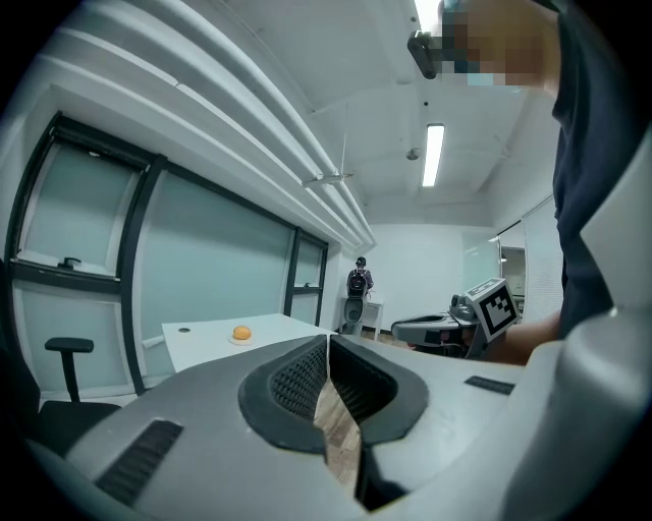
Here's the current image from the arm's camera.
Camera distance of the food seen at (241, 333)? In m, please. Reply in plain English.
=> The food seen at (241, 333) has a depth from the camera of 0.69 m.
i need the depth for the spot at (387, 246)
In m, please. Reply in plain English.
=> The camera sees the spot at (387, 246) at a depth of 3.43 m.
Which one is closer up, the spot at (454, 214) or the spot at (395, 127)? Reply in plain English.
=> The spot at (454, 214) and the spot at (395, 127) differ in depth, and the closer of them is the spot at (395, 127).
In terms of distance to the camera, which is greater: the spot at (406, 173) or the spot at (380, 246)? Reply in plain English.
=> Seen from the camera, of the spot at (406, 173) and the spot at (380, 246) the further one is the spot at (380, 246).
Guess how far the spot at (372, 183) is from the lens. In m, please. Reply in plain English.
=> The spot at (372, 183) is at a depth of 3.27 m.
Looking at this photo, what's the depth of the spot at (264, 237)? In m, please. Reply in plain English.
=> The depth of the spot at (264, 237) is 1.71 m.
What distance is there between the spot at (406, 173) and the food seen at (241, 333)? In m, please. Reply in plain English.
=> Measured in 3D, the distance from the spot at (406, 173) to the food seen at (241, 333) is 3.59 m.
